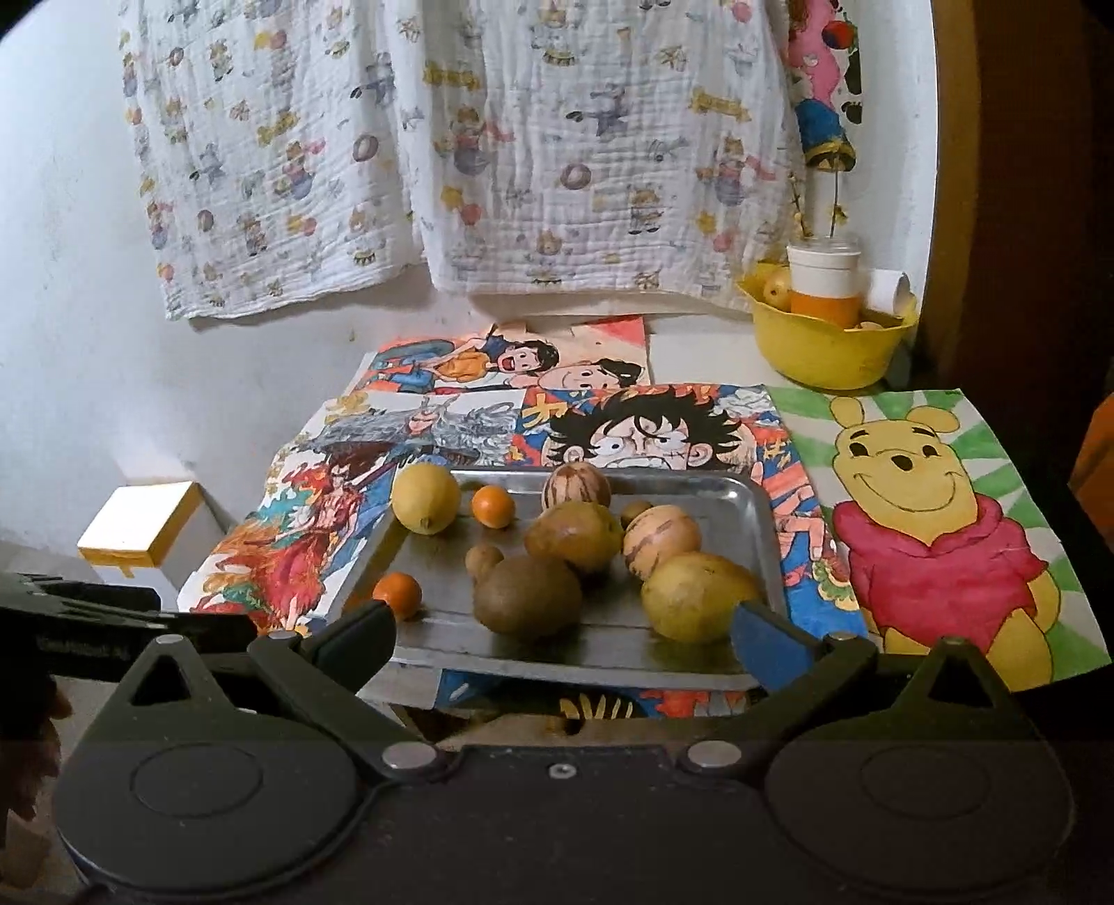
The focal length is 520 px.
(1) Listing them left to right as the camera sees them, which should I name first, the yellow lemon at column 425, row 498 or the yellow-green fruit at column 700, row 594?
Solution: the yellow lemon
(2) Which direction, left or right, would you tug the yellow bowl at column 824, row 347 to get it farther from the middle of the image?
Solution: right
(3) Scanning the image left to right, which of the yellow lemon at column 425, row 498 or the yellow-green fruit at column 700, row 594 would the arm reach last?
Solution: the yellow-green fruit
